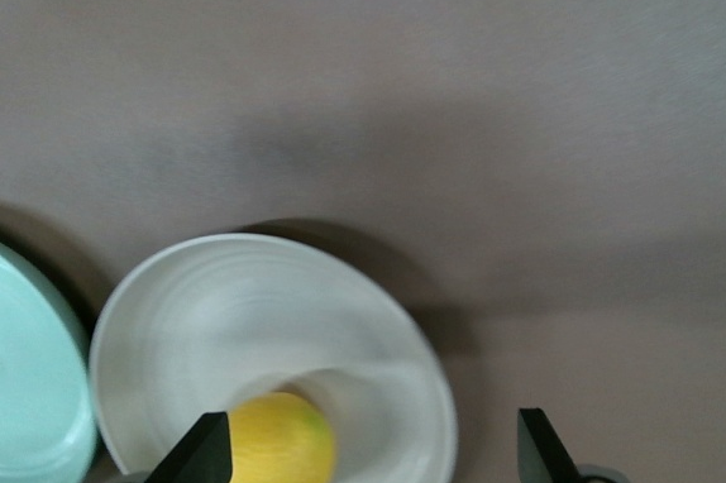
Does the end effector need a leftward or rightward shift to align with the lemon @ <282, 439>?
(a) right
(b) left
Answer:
b
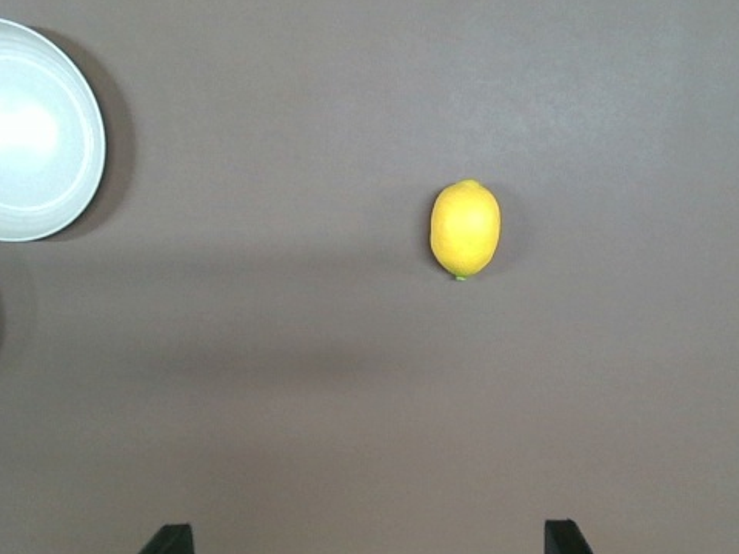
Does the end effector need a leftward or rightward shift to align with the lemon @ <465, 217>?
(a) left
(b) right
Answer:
b
